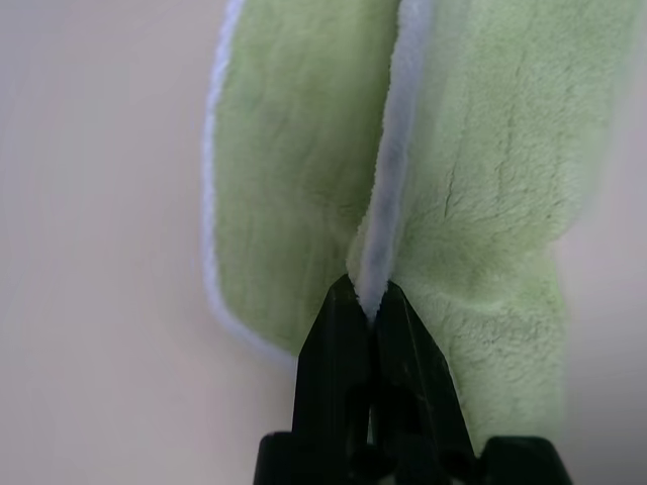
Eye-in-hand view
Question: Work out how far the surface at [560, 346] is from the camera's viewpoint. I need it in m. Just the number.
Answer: 0.138

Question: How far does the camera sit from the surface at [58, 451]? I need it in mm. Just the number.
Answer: 227

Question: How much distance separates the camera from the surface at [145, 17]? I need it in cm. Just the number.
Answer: 18.2

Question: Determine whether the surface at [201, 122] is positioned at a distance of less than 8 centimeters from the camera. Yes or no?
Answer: No

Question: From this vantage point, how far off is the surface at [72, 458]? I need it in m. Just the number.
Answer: 0.224

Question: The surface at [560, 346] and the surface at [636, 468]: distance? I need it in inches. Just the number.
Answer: 2.1

